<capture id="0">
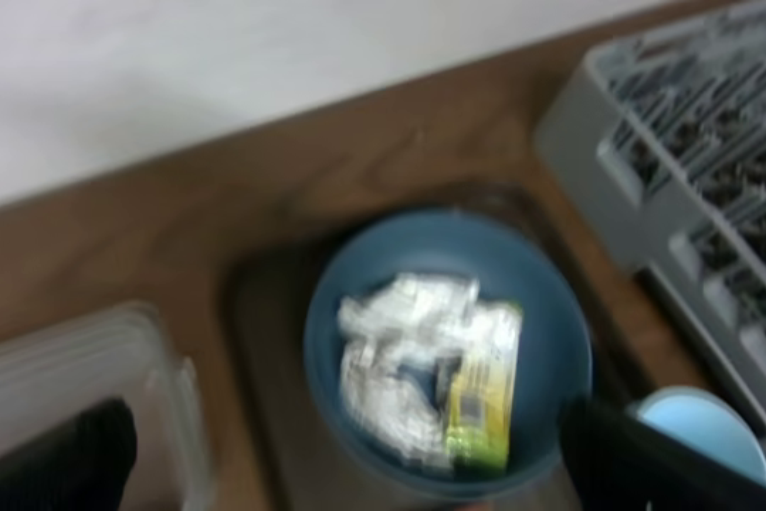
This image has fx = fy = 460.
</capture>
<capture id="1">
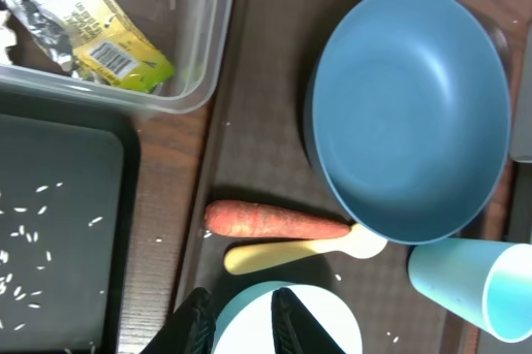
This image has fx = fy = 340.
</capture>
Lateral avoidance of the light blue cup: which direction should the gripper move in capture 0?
left
